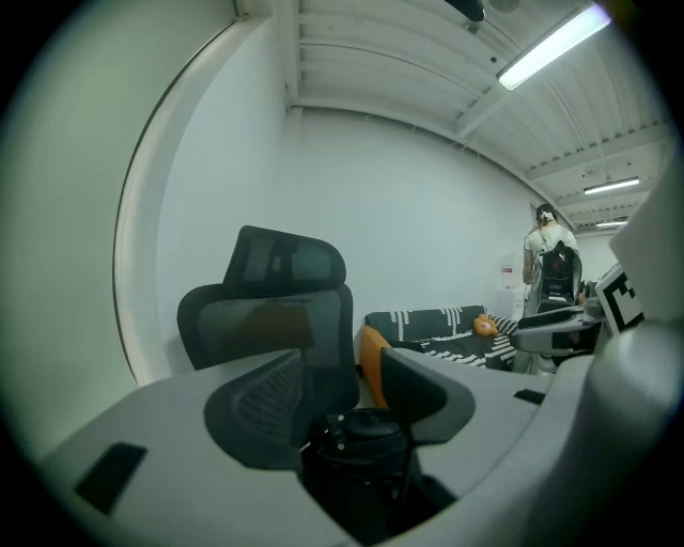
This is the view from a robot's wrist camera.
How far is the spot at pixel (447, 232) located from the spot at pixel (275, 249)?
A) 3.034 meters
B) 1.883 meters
B
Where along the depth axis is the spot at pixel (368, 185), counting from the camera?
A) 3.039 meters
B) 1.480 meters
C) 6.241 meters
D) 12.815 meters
B
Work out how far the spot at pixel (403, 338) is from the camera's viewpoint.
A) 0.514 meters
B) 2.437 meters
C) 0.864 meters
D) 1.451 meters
D
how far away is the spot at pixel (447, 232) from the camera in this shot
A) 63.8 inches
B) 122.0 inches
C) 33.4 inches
A
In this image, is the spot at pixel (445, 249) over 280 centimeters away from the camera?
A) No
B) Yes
A
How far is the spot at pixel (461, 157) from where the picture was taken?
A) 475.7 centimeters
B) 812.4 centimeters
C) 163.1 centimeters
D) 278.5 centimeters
C
